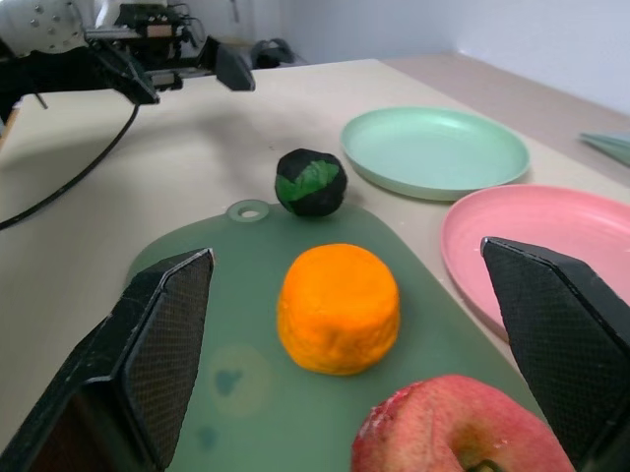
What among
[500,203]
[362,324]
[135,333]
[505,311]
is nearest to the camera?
[135,333]

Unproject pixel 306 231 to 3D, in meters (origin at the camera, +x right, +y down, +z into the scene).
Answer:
(-0.003, -0.003, 0.324)

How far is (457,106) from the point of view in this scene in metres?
0.563

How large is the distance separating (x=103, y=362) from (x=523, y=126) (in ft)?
1.851

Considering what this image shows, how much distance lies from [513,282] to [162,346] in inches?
2.96

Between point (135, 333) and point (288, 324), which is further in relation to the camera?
point (288, 324)

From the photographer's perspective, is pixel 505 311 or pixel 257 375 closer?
pixel 505 311

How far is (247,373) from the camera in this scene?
0.219 m

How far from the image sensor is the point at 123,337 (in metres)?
0.062

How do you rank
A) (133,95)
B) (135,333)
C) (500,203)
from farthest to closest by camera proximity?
1. (500,203)
2. (133,95)
3. (135,333)

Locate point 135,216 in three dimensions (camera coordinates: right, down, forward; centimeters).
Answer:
(-15.4, -1.6, 34.2)

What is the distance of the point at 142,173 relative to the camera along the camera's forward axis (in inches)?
15.91

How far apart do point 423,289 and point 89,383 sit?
24.2cm

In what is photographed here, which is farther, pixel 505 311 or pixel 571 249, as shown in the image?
pixel 571 249

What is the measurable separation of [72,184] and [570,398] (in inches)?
16.98

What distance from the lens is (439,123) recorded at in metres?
0.491

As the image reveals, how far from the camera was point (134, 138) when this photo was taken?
471 millimetres

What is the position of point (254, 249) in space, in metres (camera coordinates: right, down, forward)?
(-0.043, 0.011, 0.305)

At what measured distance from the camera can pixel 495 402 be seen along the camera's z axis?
149 millimetres

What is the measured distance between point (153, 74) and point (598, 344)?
334 millimetres

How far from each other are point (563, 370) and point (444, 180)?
337 mm

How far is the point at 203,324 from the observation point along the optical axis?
0.093 meters

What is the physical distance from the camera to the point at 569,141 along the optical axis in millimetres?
465
